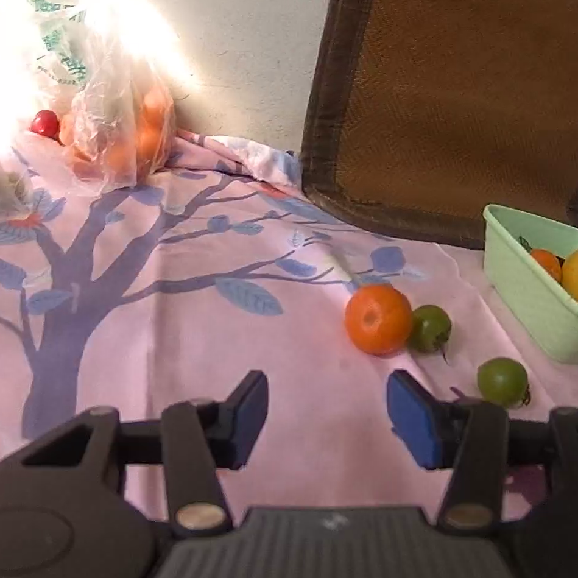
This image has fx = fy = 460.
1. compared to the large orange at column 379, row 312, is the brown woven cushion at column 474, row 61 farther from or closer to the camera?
farther
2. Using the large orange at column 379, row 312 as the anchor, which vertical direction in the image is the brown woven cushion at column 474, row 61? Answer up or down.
up
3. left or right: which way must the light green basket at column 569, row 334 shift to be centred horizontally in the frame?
left
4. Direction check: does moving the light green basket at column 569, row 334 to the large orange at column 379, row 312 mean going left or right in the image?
left
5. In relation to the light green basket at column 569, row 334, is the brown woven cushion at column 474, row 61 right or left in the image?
left
